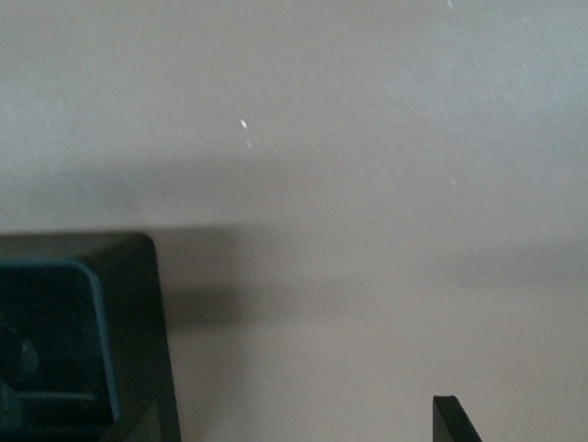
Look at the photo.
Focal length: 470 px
the spot at [559, 13] range from camera: 11.5 inches
dist the spot at [350, 0] to the box @ [146, 319]: 9.8 inches
the box @ [146, 319] observed depth: 12.2 inches
the spot at [137, 230] camera range: 13.9 inches
distance from the spot at [137, 230] to the spot at [511, 118]: 10.9 inches
